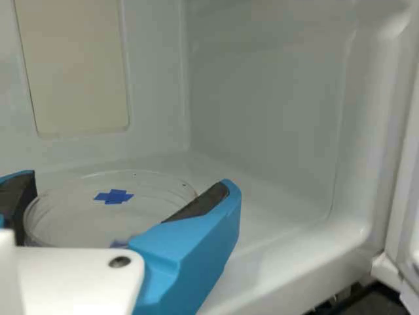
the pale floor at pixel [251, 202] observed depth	0.253 m
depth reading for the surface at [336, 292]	0.195 m
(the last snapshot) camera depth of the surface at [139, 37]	0.359 m
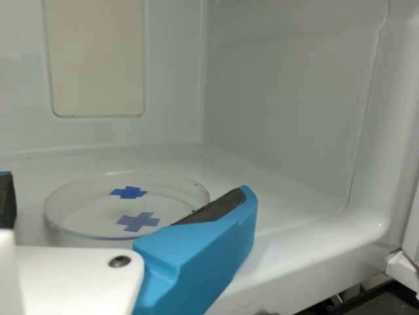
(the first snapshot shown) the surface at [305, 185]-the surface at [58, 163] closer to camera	The surface at [305, 185]
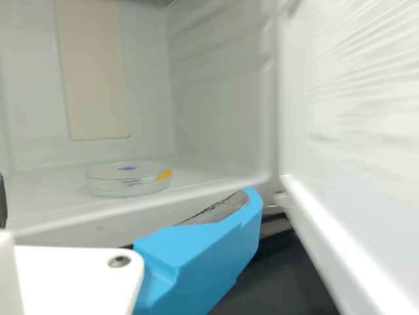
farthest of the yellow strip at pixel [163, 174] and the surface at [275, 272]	The yellow strip at pixel [163, 174]
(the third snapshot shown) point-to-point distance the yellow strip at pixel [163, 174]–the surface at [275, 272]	0.191 m
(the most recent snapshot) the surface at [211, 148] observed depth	0.452 m
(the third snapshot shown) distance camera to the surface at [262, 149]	0.340 m
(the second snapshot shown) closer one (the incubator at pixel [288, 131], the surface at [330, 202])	The surface at [330, 202]
